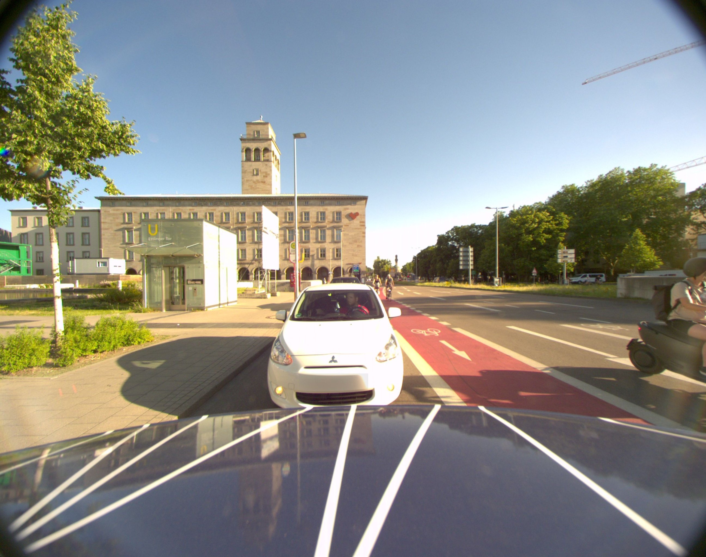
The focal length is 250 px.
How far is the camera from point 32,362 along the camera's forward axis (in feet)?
13.5

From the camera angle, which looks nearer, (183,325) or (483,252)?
(183,325)

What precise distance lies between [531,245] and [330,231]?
4204 centimetres

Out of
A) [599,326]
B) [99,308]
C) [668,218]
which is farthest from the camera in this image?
[668,218]

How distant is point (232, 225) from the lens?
182 feet

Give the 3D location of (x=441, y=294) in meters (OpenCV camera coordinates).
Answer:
(7.75, 1.16, 21.94)

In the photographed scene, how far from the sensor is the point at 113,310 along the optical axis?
1219 cm

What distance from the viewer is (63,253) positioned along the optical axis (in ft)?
191

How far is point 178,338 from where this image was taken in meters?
6.79

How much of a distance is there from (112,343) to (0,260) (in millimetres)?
67597

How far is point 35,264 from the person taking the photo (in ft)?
155

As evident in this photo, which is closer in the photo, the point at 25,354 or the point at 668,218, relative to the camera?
the point at 25,354

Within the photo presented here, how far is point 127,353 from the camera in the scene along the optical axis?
542 centimetres

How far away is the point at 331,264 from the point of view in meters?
55.8

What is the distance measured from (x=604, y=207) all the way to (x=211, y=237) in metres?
76.1

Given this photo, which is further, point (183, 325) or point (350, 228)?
point (350, 228)

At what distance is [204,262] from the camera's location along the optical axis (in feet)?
37.4

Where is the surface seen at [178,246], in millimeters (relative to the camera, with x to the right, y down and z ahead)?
(-8000, -1575, 11252)

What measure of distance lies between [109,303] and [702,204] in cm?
8935

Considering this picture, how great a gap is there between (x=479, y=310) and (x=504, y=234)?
167 ft

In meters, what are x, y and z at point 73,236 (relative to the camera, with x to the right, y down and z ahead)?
(-66.34, -10.56, 58.46)

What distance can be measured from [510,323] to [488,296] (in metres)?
11.2

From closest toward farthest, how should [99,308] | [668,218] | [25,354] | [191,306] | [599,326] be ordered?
[25,354] < [599,326] < [191,306] < [99,308] < [668,218]
